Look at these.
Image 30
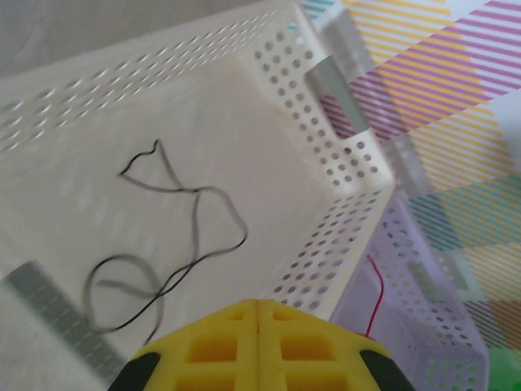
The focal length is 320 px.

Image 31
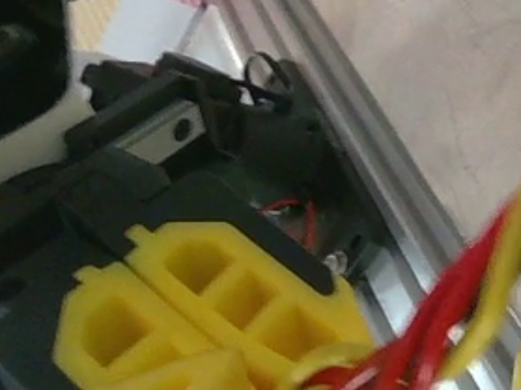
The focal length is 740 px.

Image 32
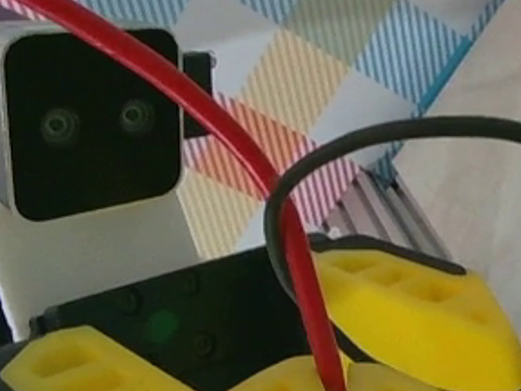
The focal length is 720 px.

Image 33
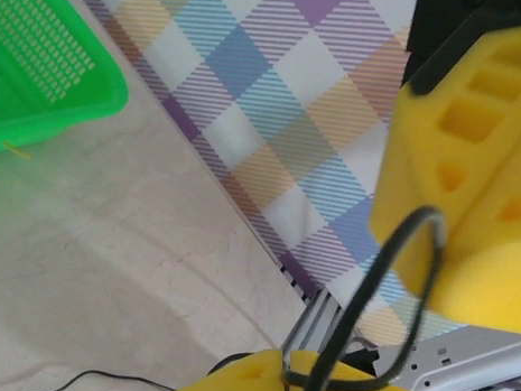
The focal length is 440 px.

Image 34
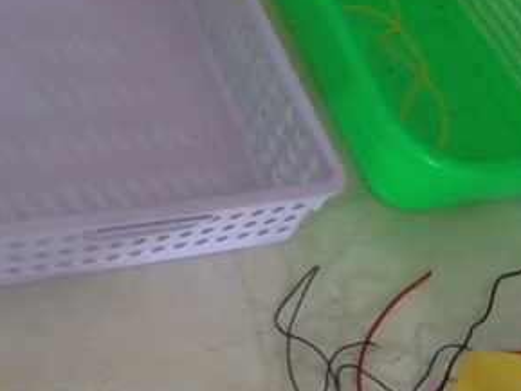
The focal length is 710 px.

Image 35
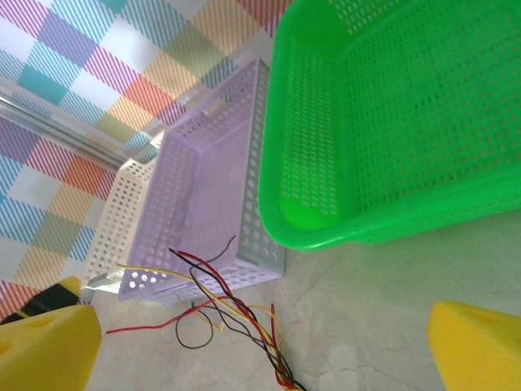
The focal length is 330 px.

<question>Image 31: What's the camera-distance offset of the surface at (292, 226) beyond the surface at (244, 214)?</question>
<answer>32.0 cm</answer>
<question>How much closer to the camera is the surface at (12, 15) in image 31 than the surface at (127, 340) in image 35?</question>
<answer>43.7 cm</answer>
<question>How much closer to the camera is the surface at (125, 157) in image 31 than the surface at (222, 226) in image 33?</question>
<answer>48.9 cm</answer>
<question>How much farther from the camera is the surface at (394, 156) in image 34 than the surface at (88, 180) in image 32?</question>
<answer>32.5 cm</answer>
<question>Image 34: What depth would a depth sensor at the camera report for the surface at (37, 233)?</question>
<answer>36.3 cm</answer>
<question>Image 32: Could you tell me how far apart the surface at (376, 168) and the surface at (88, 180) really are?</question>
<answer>62.1 cm</answer>
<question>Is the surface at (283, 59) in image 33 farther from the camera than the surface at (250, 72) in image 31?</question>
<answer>yes</answer>
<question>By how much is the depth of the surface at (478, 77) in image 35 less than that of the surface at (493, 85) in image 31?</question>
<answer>5.9 cm</answer>
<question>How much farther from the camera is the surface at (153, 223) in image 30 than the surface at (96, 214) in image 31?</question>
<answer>8.7 cm</answer>
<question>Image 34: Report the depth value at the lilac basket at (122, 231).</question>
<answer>39.5 cm</answer>
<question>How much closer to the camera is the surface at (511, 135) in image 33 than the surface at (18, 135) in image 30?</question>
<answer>9.0 cm</answer>
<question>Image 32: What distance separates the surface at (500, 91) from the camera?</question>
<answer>59.8 cm</answer>
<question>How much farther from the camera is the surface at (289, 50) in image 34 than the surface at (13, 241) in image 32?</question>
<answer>45.8 cm</answer>
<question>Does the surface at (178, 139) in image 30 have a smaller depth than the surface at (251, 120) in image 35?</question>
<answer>yes</answer>
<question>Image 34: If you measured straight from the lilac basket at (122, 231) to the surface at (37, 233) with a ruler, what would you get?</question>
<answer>5.0 cm</answer>
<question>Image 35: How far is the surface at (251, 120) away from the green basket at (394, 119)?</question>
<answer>16.5 cm</answer>
